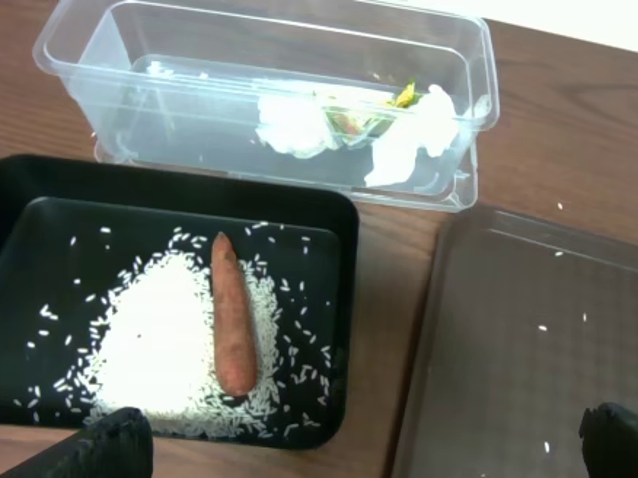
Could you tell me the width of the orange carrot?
24 mm

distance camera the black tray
342 mm

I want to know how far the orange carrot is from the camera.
313 mm

